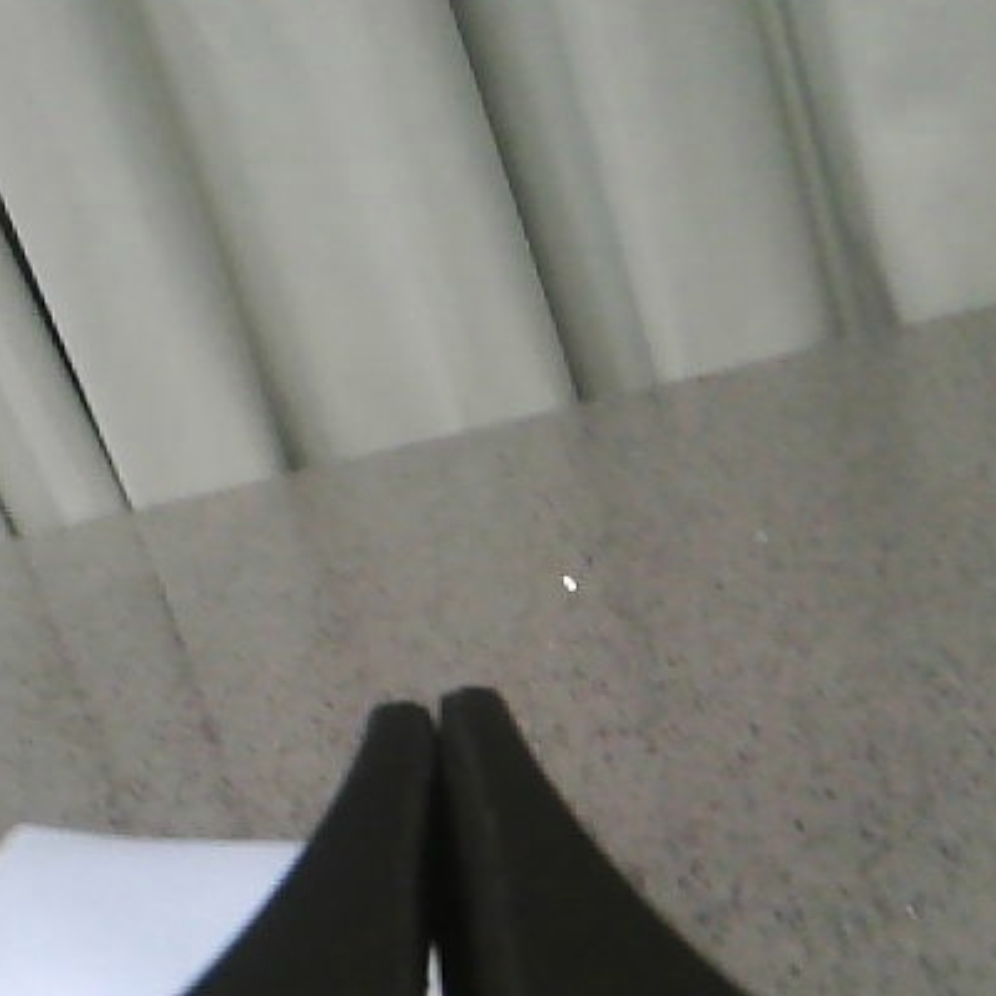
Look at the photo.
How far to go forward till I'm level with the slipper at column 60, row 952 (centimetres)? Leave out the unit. 10.4
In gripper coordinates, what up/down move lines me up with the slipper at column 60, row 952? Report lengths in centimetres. 11.4 down
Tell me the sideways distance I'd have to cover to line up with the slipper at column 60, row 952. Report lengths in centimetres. 7.7 left
